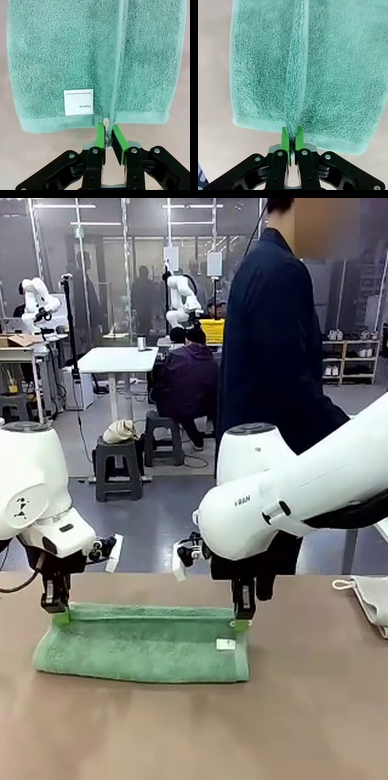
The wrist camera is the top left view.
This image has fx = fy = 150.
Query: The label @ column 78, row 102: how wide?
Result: Best guess: 0.032 meters.
